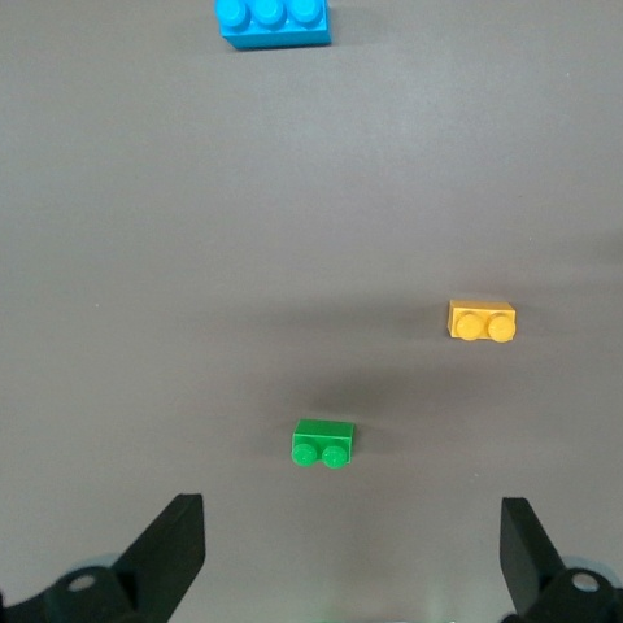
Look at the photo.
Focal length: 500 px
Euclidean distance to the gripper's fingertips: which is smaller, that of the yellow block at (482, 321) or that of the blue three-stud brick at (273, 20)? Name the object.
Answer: The yellow block.
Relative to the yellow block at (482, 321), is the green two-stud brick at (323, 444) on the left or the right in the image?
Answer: Left.
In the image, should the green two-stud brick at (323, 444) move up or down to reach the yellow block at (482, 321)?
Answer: Up.
